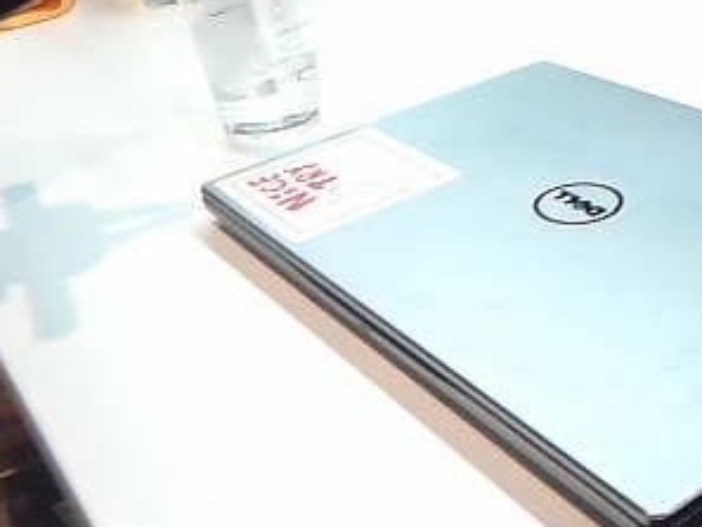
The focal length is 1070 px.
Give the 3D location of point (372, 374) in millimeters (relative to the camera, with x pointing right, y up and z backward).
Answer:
(8, -42, -417)

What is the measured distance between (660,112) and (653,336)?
0.202 m

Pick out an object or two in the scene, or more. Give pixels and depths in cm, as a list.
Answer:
- silver Dell laptop (665, 268): 41.0 cm

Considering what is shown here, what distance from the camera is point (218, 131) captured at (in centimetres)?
66.6

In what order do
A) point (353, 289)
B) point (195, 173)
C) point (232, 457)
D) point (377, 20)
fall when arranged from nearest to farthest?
point (232, 457)
point (353, 289)
point (195, 173)
point (377, 20)

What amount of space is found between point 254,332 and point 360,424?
85mm

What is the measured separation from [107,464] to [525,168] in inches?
9.01

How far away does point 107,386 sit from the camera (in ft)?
1.452

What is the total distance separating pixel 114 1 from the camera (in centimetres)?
98.0

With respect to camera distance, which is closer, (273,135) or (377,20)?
(273,135)

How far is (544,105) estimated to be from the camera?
57.2 cm

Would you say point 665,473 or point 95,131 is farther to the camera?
point 95,131

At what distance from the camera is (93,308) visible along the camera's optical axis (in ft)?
1.635

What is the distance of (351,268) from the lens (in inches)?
17.83

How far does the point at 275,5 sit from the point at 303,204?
14.5cm

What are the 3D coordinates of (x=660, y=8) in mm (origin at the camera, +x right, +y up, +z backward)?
(223, 185, -749)

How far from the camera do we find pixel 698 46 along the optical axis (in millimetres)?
670

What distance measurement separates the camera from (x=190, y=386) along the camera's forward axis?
432 mm
